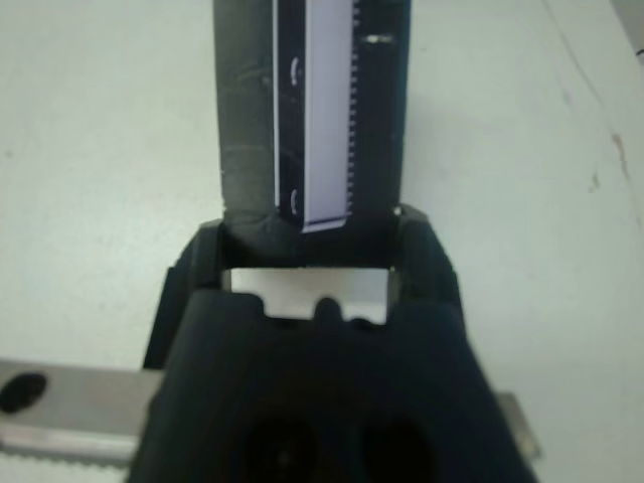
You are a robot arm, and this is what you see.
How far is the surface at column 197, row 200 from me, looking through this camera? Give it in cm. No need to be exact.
approx. 16 cm

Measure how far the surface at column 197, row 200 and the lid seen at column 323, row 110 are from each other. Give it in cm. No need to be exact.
approx. 10 cm

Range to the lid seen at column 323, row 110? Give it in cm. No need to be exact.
approx. 8 cm

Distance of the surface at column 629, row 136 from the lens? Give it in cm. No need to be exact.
approx. 16 cm

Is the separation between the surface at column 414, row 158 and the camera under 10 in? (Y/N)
Y

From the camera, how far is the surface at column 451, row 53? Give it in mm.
approx. 179 mm

